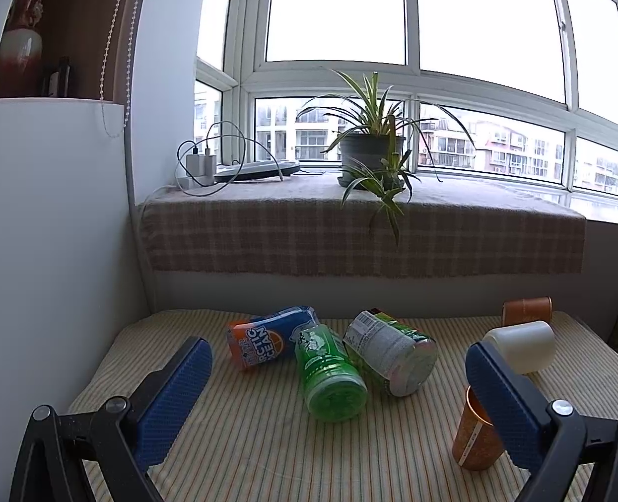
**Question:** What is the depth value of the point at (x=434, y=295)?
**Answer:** From where the picture was taken, the point at (x=434, y=295) is about 20.8 inches away.

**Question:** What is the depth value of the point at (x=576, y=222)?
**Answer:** From where the picture was taken, the point at (x=576, y=222) is about 18.1 inches away.

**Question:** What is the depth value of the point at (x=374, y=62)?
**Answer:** From where the picture was taken, the point at (x=374, y=62) is about 43.6 inches away.

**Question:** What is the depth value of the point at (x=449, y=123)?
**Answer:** From where the picture was taken, the point at (x=449, y=123) is about 45.9 inches away.

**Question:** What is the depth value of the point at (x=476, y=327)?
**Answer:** From where the picture was taken, the point at (x=476, y=327) is about 18.6 inches away.

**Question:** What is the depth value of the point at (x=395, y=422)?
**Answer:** From where the picture was taken, the point at (x=395, y=422) is about 11.3 inches away.

